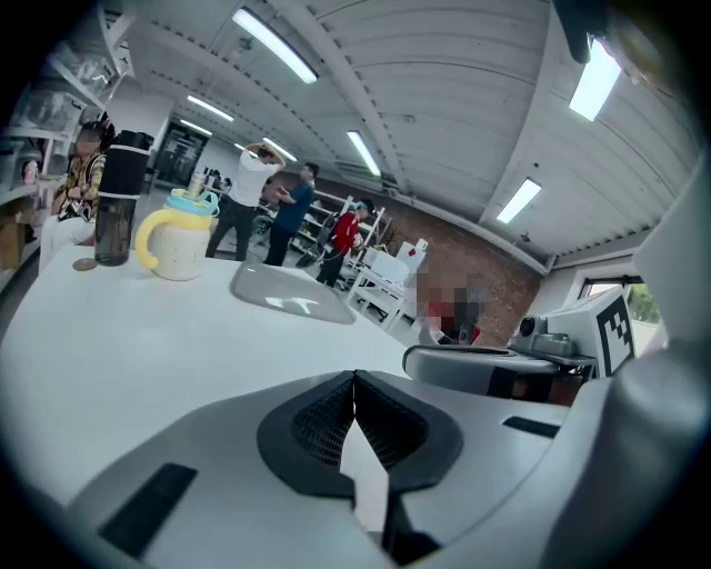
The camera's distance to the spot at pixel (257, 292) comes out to 1.2 feet.
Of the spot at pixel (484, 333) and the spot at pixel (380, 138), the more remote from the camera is the spot at pixel (484, 333).
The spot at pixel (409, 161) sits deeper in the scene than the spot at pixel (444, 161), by 1.7 feet.
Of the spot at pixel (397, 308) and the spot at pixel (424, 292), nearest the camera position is the spot at pixel (397, 308).
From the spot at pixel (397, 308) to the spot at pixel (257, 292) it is 4.7 feet.
